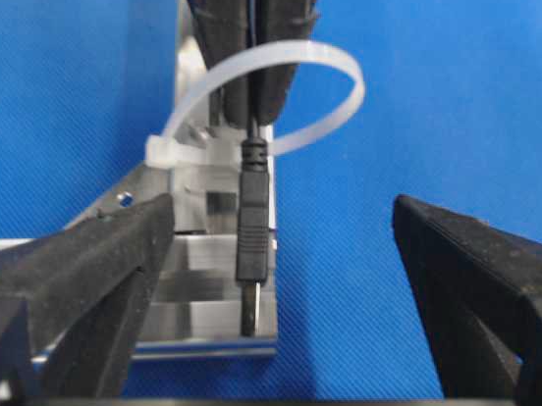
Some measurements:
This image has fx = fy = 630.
Can you tell if point 468,104 is more than 50 centimetres away from the camera? Return JSON. -> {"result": false}
Give the depth of point 242,31 relative to the camera. In cm, please. Return JSON. -> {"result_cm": 13.4}
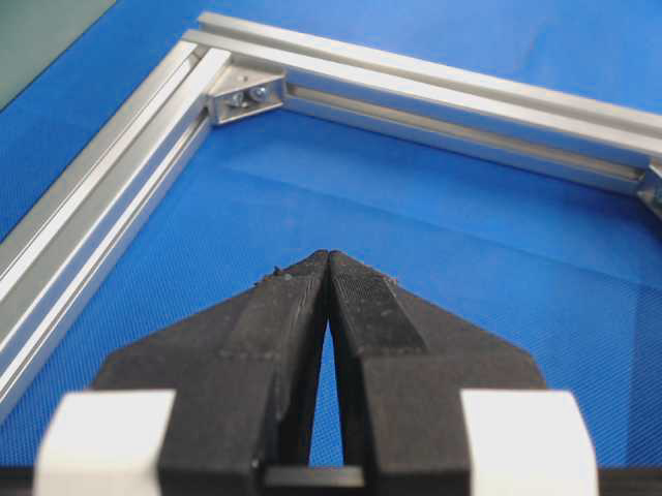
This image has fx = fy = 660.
Can you tell if point 187,379 is more than 10 centimetres away from the camera? Return JSON. -> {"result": false}
Give the depth of point 375,217 relative to the camera. In cm, please. Return JSON. -> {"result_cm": 29.2}
